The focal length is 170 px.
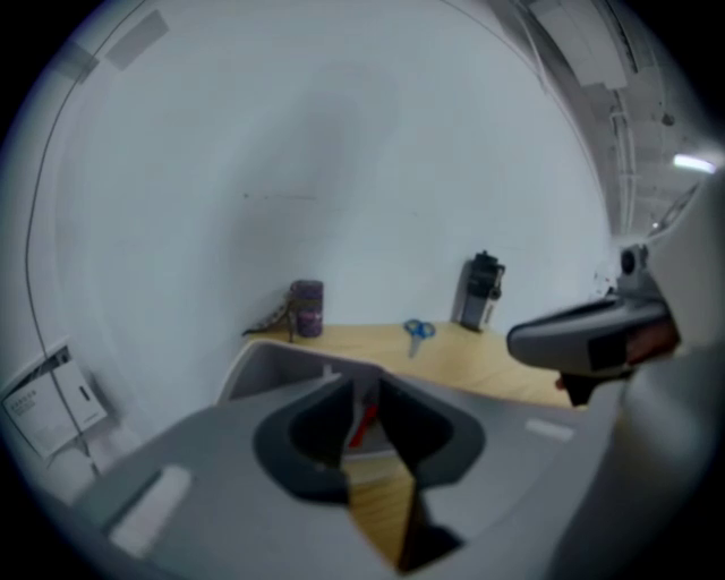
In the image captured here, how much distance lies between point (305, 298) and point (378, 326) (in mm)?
175

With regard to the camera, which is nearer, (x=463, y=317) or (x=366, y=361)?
(x=366, y=361)

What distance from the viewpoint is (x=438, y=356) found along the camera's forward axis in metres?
0.280

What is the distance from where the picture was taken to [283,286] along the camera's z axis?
302 millimetres

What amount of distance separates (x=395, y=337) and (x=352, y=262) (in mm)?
173

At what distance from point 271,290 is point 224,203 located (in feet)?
0.596

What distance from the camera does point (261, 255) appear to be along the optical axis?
27.7 cm

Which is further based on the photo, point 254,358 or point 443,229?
point 443,229

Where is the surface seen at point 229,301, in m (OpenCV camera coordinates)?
(-0.258, 0.023, 0.279)

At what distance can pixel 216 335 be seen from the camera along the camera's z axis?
0.938ft

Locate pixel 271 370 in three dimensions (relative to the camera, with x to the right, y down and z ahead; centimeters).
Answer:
(-8.2, 7.2, 13.2)

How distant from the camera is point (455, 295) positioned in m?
0.424

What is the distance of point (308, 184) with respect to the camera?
26.6 centimetres

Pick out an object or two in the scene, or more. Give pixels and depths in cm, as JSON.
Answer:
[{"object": "box", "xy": [273, 361], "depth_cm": 13.4}]

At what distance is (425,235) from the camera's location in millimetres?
352

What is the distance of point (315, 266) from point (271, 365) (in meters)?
0.208

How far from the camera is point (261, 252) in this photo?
275mm

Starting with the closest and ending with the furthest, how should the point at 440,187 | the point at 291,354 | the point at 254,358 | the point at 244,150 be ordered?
the point at 254,358
the point at 291,354
the point at 244,150
the point at 440,187
